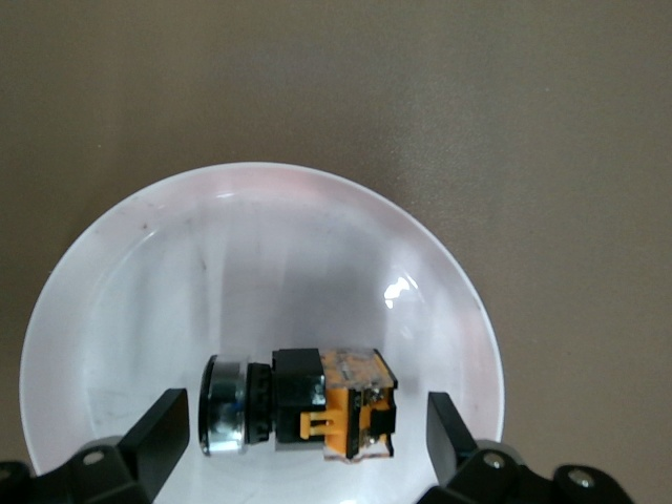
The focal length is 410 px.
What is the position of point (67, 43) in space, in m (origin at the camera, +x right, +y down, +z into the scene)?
(-0.106, -0.082, 0.158)

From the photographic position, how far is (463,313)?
0.16 m

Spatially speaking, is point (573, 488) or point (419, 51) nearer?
point (573, 488)

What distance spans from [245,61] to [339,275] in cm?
9.2

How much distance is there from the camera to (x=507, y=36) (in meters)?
0.16

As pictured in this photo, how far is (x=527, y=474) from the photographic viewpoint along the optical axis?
10.4cm

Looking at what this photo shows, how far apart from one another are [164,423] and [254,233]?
7.3 centimetres

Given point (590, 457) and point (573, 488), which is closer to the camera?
point (573, 488)

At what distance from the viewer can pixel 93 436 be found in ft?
0.56

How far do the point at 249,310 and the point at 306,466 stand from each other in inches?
2.80

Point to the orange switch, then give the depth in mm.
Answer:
[303,405], 137 mm

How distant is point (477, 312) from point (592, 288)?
0.06 metres

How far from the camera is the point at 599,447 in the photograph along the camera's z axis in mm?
174

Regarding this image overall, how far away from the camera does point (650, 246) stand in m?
0.16

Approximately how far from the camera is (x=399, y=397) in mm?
166

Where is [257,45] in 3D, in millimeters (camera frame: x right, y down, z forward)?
(-32, -81, 157)

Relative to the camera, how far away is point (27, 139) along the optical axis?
0.16 metres
